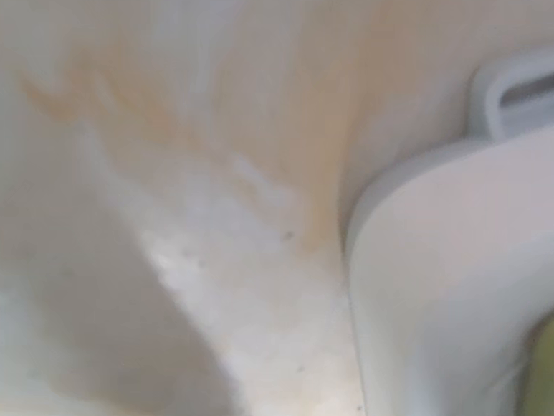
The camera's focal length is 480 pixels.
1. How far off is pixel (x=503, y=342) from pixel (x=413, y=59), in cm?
4.2
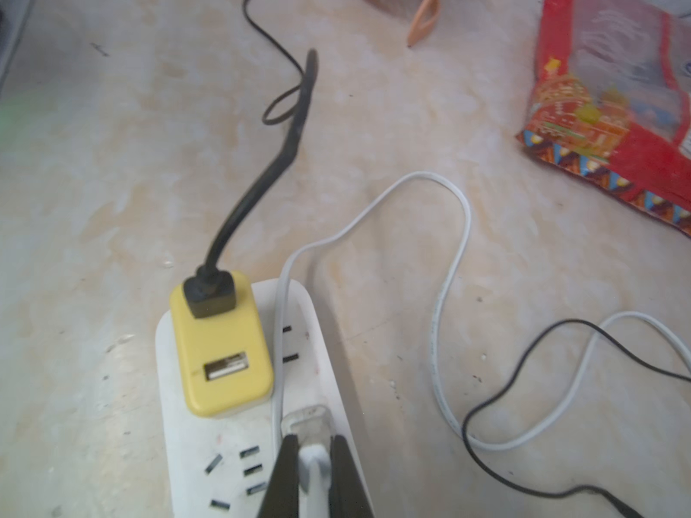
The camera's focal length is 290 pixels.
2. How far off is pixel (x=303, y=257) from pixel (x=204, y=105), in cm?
13.3
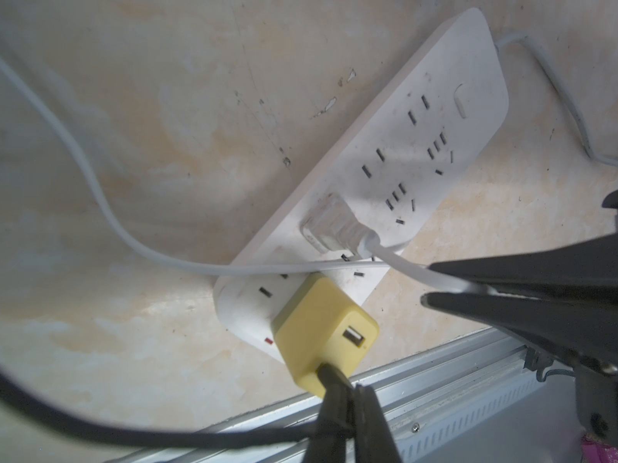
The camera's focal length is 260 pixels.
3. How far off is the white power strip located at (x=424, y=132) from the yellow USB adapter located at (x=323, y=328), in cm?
12.4
